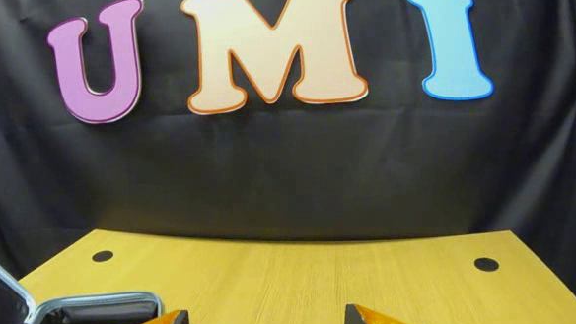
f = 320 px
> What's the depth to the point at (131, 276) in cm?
55 centimetres
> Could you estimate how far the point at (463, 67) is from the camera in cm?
58 centimetres
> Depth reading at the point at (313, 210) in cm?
66 centimetres
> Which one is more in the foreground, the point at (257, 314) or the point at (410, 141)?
The point at (257, 314)
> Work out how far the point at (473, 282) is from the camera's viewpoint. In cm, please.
48 centimetres
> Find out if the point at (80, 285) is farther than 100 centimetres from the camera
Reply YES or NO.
NO
